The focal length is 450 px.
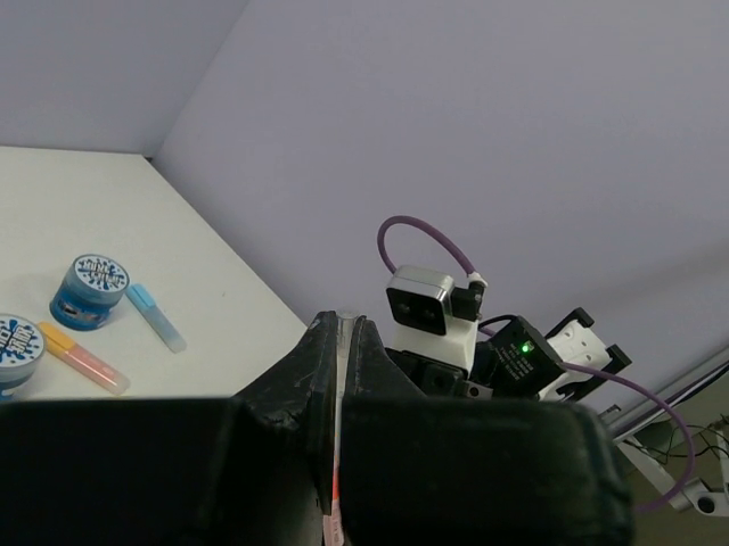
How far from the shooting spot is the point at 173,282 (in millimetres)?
701

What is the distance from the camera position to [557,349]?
51.7 cm

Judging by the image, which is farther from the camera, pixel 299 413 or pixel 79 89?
pixel 79 89

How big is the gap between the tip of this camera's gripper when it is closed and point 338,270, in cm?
71.7

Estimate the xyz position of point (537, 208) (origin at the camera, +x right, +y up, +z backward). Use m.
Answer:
(0.281, 0.112, -0.725)

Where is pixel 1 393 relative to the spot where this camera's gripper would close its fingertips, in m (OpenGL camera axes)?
(-0.317, -0.086, -0.244)

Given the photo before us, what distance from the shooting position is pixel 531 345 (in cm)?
34.0

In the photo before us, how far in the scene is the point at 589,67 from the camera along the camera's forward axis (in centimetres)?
65.8

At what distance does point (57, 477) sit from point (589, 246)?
30.76 inches

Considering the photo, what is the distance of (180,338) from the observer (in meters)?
0.614

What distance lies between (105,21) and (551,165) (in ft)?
2.294

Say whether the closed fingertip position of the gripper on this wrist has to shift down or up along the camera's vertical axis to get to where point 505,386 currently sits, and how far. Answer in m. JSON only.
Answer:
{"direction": "down", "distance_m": 0.067}

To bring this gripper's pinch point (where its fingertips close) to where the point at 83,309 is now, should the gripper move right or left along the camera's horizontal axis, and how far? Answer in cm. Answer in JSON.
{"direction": "left", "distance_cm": 31.7}

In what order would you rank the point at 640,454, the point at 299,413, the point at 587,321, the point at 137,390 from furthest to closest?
1. the point at 640,454
2. the point at 587,321
3. the point at 137,390
4. the point at 299,413

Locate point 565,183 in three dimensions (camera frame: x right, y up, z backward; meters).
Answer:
(0.317, 0.148, -0.703)

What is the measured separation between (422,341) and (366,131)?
56.9 centimetres

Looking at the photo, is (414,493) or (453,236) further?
(453,236)

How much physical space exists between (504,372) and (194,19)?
76.5cm

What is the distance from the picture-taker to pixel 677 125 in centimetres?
63.8

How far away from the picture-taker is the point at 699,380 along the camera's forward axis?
2.254 ft

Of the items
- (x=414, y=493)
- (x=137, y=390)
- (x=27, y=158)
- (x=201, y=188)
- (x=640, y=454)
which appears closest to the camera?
(x=414, y=493)

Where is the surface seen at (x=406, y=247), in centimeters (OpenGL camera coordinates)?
(7.6, 5.4, -81.5)

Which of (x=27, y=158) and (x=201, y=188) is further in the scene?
(x=201, y=188)

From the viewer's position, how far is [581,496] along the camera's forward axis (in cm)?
3.0

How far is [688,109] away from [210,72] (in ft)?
2.672

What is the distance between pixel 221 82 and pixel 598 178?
2.298 ft

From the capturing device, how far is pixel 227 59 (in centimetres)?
85.0
